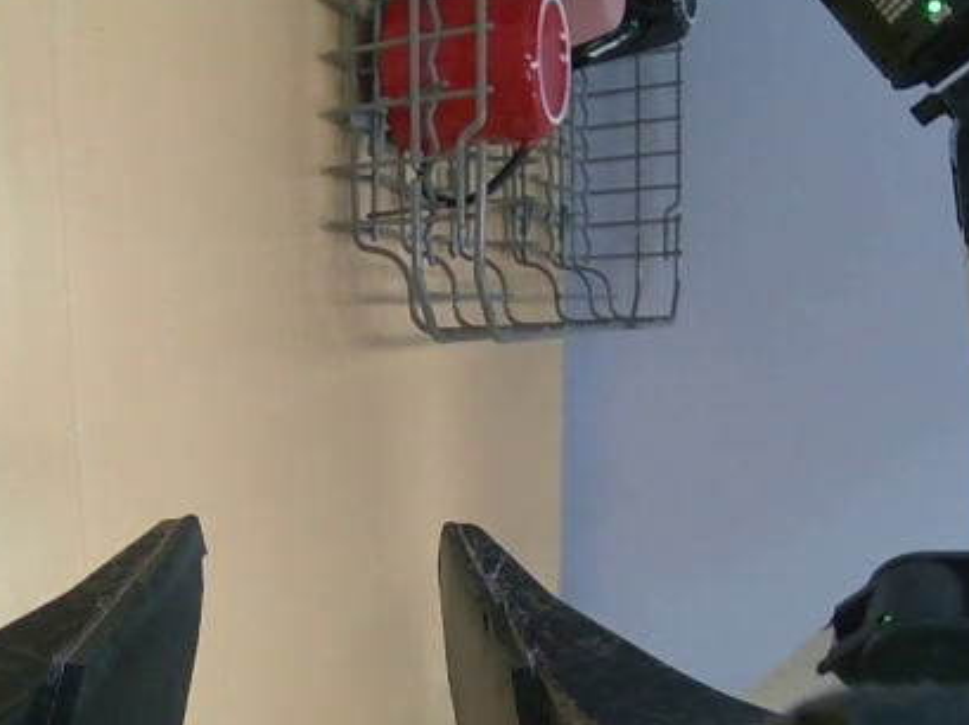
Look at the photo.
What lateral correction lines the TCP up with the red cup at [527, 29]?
right by 9.4 cm
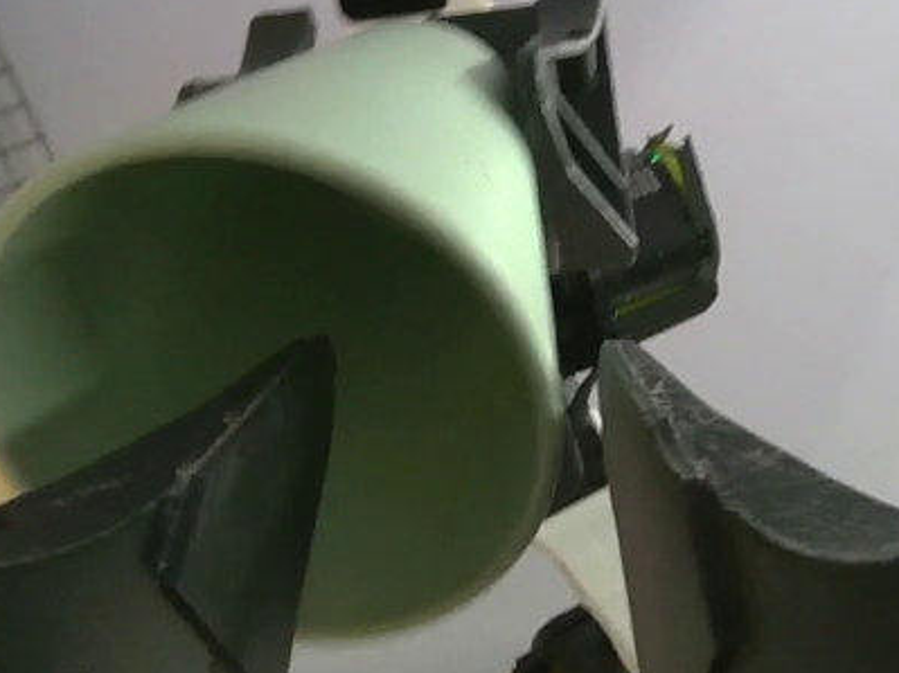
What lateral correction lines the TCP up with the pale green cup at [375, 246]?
left by 2.6 cm
